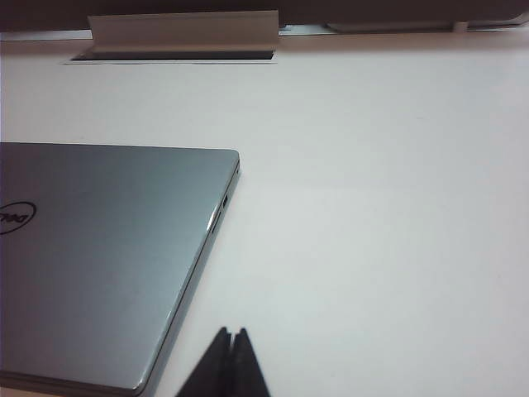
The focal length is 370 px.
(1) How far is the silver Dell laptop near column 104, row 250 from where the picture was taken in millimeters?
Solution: ~257 mm
